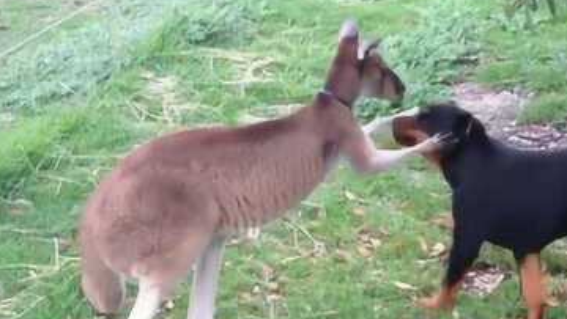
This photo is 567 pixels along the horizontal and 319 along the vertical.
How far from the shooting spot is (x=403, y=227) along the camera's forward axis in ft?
18.3

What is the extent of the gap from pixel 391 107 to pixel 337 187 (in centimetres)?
89

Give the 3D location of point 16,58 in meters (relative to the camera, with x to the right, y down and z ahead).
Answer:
(-1.52, -0.57, 8.02)

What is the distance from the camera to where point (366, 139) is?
470cm

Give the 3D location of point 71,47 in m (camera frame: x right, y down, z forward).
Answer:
(-1.21, -0.64, 8.05)

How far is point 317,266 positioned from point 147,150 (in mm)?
1092

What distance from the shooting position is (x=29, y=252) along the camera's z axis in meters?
5.32

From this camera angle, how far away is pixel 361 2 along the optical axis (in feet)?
31.2

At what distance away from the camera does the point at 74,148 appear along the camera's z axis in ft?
20.9

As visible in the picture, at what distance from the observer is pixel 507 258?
5228 mm

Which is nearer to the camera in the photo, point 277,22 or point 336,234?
point 336,234

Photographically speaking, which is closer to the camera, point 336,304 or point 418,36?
point 336,304

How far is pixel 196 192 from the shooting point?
14.1 feet

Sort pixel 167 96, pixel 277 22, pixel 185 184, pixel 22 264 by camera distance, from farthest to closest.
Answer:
pixel 277 22 → pixel 167 96 → pixel 22 264 → pixel 185 184

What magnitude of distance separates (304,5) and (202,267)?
196 inches

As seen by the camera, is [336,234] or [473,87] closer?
[336,234]

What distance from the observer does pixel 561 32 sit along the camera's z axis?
27.6 ft

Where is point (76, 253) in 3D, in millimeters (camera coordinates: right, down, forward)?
(-781, 357, 5306)

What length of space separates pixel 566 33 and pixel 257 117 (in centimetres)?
239

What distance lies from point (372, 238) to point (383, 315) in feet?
2.36

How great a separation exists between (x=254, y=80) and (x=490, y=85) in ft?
4.11

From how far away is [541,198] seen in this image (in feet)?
14.4

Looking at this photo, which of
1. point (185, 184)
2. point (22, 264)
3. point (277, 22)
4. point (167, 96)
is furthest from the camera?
point (277, 22)
